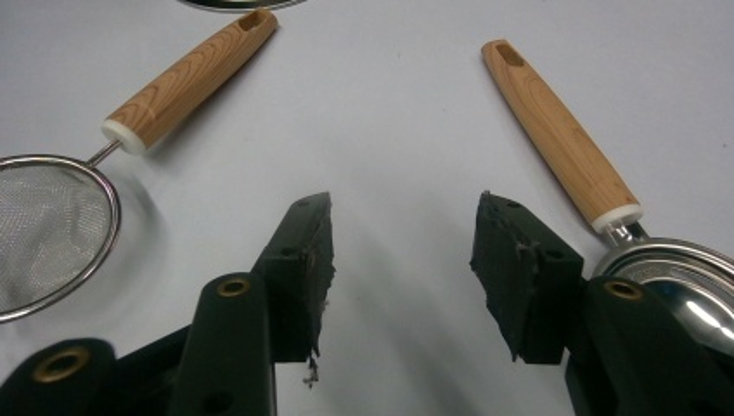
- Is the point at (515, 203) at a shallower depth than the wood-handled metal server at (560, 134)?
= Yes.
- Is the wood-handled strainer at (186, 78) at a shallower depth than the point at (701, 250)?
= No.
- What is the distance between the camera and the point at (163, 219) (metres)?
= 0.172
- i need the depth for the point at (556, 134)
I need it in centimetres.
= 17.1
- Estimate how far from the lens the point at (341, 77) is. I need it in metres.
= 0.216
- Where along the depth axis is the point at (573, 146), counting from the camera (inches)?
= 6.5
